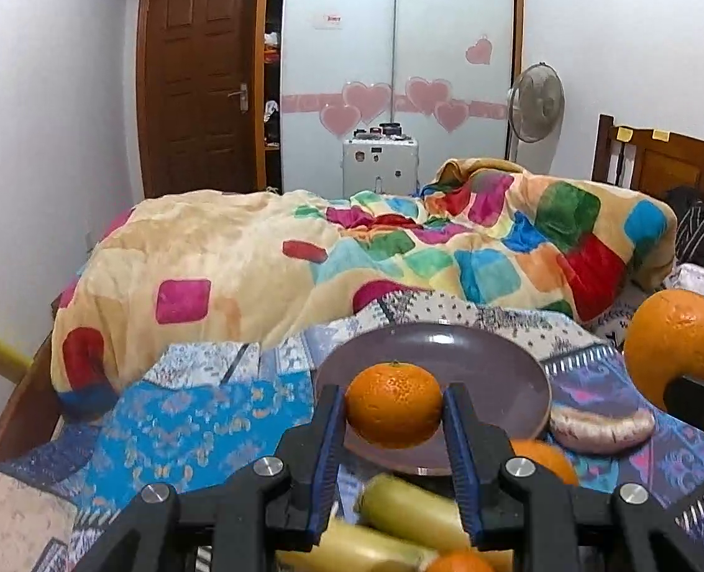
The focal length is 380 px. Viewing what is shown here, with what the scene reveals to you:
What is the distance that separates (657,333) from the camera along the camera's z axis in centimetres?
11.6

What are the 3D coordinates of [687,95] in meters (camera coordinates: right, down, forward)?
(1.230, -0.752, 0.878)

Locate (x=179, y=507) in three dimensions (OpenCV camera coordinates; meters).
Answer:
(-0.037, 0.045, 0.064)

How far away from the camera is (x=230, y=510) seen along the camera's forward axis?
0.061 meters

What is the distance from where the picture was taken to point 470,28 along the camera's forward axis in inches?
69.60

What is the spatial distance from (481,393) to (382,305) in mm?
214

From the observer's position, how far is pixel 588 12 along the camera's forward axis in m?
1.245

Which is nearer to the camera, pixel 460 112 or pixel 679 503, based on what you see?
pixel 679 503

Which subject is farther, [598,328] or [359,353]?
[598,328]

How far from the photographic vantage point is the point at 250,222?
833 mm

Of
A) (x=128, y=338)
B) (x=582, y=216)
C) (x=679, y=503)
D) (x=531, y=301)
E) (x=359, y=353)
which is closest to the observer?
(x=679, y=503)

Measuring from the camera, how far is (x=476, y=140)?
2.068 metres

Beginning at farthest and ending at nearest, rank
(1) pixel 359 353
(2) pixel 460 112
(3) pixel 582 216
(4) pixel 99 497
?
(2) pixel 460 112 → (3) pixel 582 216 → (1) pixel 359 353 → (4) pixel 99 497

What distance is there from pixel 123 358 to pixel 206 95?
88.95 inches

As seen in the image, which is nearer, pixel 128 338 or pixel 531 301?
pixel 128 338

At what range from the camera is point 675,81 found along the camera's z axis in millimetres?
911

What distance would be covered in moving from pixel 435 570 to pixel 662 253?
0.783m

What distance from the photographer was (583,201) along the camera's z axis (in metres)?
0.657

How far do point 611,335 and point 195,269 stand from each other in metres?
0.774

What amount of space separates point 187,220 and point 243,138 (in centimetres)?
191.6

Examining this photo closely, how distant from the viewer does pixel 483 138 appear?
206.8cm

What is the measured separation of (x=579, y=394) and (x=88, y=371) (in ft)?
2.222

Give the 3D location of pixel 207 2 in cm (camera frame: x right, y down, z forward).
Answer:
(-102.8, -188.2, 190.1)
